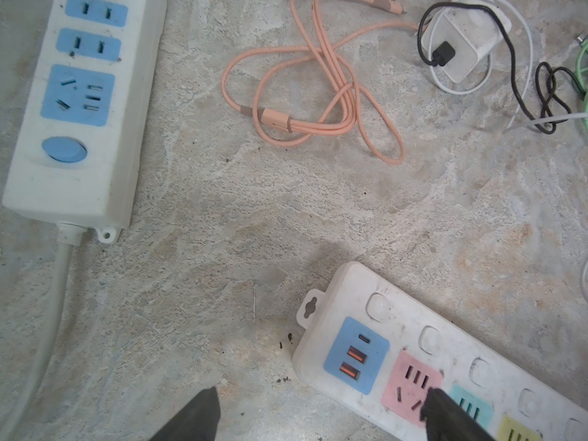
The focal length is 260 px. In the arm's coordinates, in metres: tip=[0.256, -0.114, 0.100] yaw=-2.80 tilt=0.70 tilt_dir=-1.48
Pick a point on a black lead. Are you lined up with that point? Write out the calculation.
Black lead: pixel (514, 66)
Where the gripper would land, going straight down: (296, 363)
Offset right in the picture ≈ 0.212 m
Offset up in the picture ≈ 0.247 m
Picture right, in the arm's axes = (cos(yaw), sin(yaw)) = (cos(-2.80), sin(-2.80)) = (-0.942, -0.335)
Picture up, in the arm's axes = (-sin(yaw), cos(yaw)) = (0.335, -0.942)
Move = offset right * picture right + offset up * picture up = 0.212 * (-0.942, -0.335) + 0.247 * (0.335, -0.942) = (-0.117, -0.304) m
New position = tip + move = (0.256, -0.114) + (-0.117, -0.304) = (0.139, -0.418) m
Distance to move = sqrt((-0.117)^2 + (-0.304)^2) = 0.326 m
Lined up (within 0.02 m)? 0.326 >= 0.02, so no
